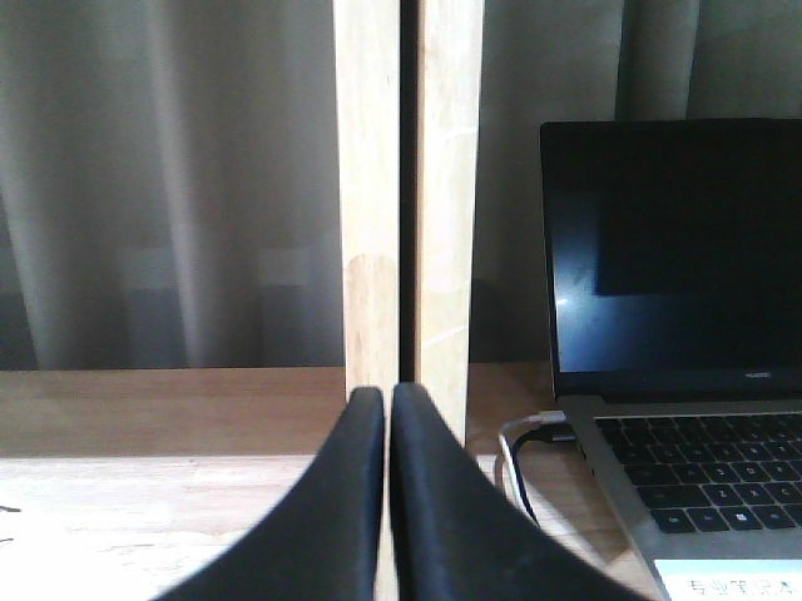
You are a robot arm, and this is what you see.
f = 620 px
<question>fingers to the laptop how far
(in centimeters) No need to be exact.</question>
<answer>about 40 cm</answer>
